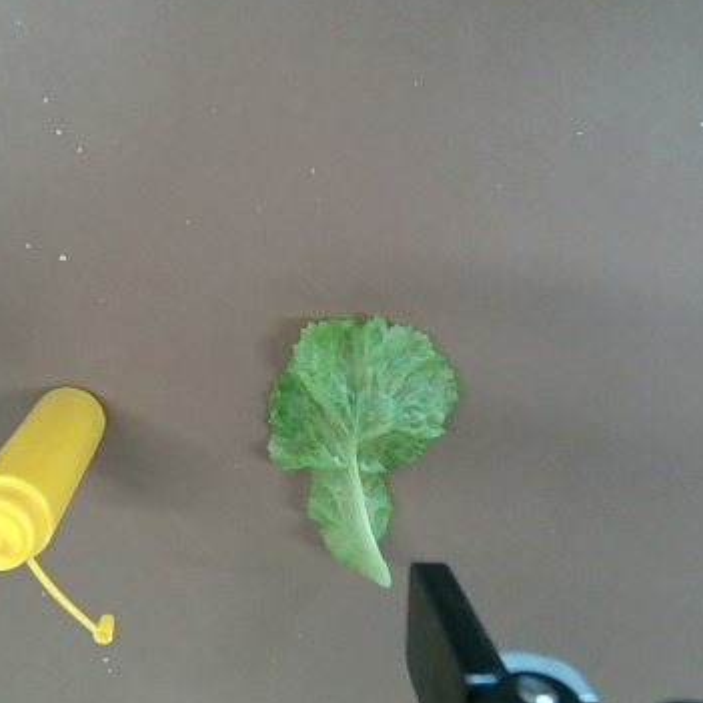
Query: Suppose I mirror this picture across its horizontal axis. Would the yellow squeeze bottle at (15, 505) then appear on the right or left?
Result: Left
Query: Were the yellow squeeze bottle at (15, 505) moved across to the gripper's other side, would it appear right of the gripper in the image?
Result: Yes
